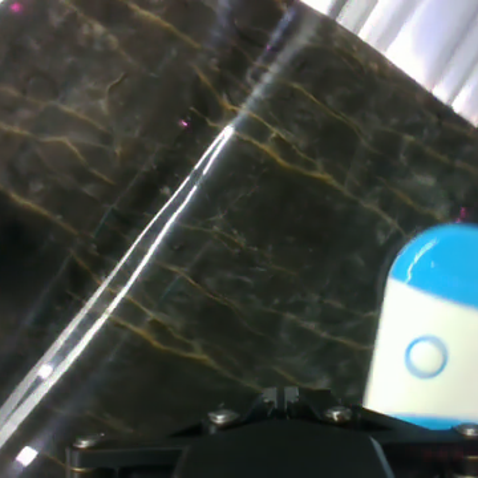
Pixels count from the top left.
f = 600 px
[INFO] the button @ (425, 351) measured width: 3 cm
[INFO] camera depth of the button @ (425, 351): 39 cm
